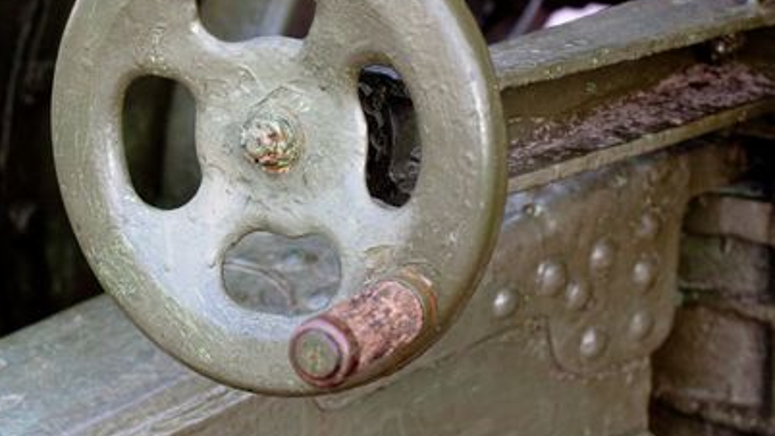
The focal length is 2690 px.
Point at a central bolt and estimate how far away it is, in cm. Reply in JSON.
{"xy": [270, 141], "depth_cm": 99.3}
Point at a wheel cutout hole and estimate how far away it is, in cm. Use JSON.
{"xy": [390, 136], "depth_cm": 102.2}
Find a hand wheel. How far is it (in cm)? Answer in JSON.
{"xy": [280, 134], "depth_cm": 99.1}
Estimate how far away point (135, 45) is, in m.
1.028
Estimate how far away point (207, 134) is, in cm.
102.3
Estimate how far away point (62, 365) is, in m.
1.214
